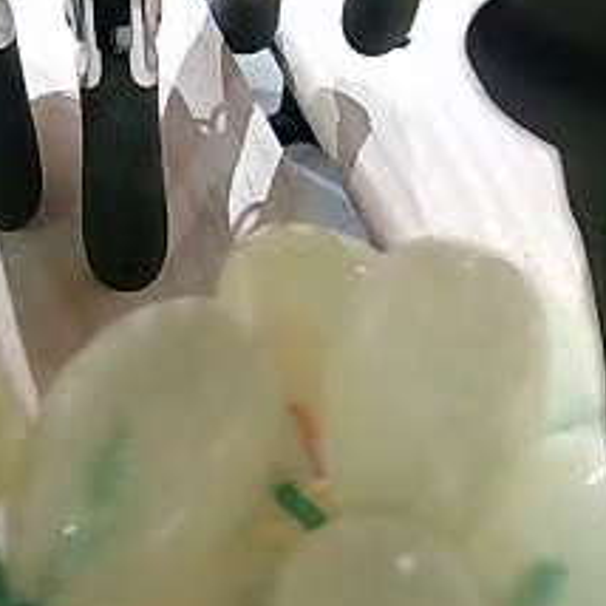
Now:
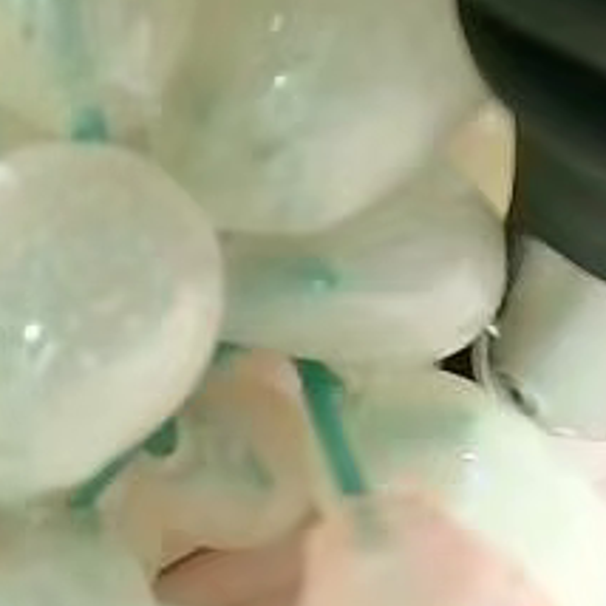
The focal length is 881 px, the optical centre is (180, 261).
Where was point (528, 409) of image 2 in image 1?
on the gripper
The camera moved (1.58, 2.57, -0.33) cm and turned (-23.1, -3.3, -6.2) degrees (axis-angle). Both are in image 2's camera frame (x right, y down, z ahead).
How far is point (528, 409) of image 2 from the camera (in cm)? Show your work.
Match in image 1: it moves with the camera, so can't triangulate
Depth ≈ 9.3 cm
